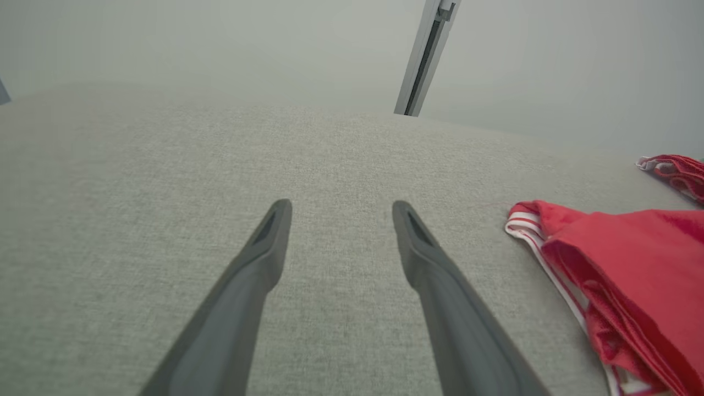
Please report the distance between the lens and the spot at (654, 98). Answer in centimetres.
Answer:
70.5 cm or so.
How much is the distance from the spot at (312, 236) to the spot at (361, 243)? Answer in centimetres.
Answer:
Looks like 3.3 cm.
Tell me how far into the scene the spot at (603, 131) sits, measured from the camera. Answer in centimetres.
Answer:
About 76.8 cm from the camera.
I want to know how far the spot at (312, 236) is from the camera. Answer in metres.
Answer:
That's 0.180 m.
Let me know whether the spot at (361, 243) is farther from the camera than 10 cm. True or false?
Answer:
True.
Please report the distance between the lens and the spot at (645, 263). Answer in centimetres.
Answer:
Roughly 16.5 cm from the viewpoint.
